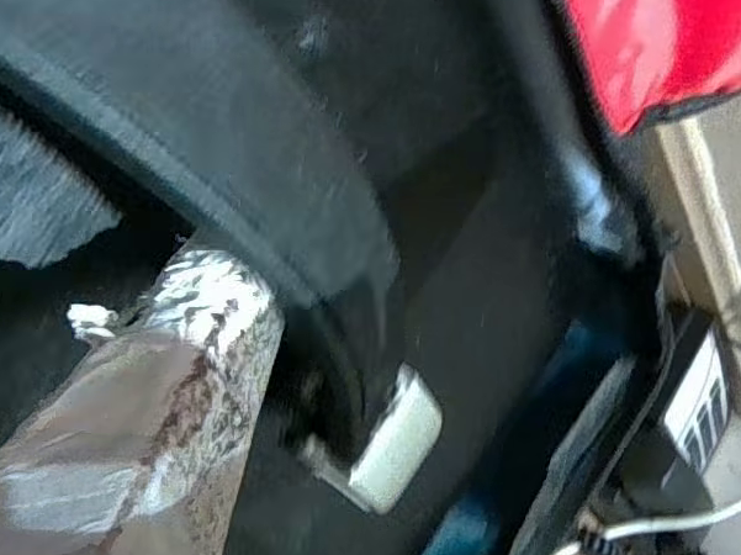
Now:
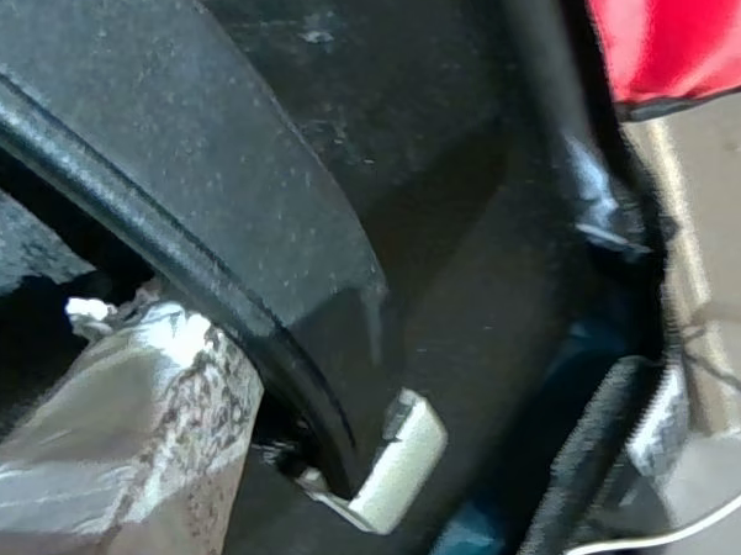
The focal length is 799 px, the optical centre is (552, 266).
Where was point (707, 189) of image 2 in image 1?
[738, 173]
